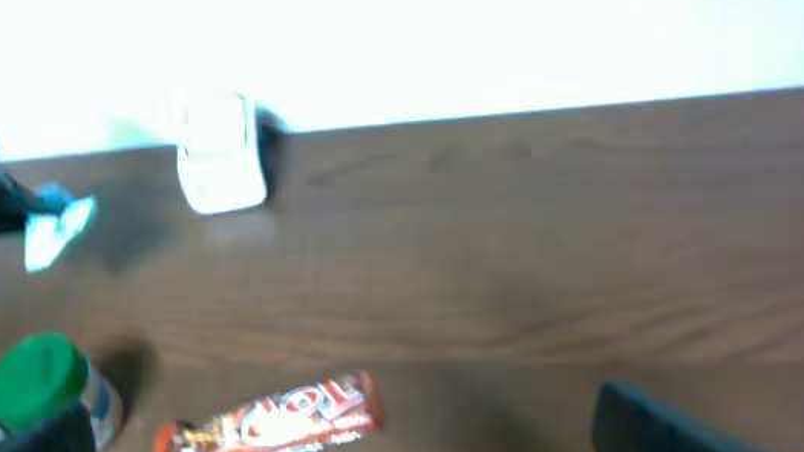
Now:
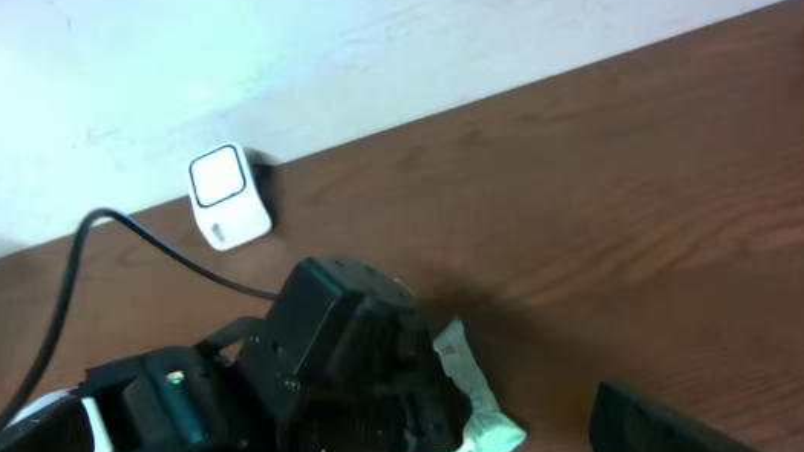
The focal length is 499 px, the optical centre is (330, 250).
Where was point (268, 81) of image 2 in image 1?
[300, 32]
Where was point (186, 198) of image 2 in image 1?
[172, 146]
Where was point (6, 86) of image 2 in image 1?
out of view
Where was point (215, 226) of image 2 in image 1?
[199, 184]
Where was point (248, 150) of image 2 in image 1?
[260, 108]
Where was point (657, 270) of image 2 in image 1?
[725, 358]
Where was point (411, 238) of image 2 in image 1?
[425, 249]
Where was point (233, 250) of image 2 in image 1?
[214, 216]
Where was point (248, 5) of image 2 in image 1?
out of view
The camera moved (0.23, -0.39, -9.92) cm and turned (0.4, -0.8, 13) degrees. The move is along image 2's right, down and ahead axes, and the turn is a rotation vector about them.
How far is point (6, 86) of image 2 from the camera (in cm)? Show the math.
Match in image 1: out of view, so can't triangulate
Depth ≈ 64.9 cm
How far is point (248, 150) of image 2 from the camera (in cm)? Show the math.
Match in image 1: (260, 108)
Lens distortion: small
Corrected for the turn = (260, 108) rotated by (-0.4, 0.8, -13) degrees = (238, 131)
Disparity in y = 131 − 150 = -19 px
Pixels from centre = 131 − 250 = -119 px
Depth = (focal length × move down − pixels from centre × move ahead) ÷ disparity = (499 × (-0.39) − (-119) × (-9.92)) ÷ (-19) = (-194.61 − 1180.48) ÷ (-19) = -1375.09 ÷ (-19) = 72.4 cm
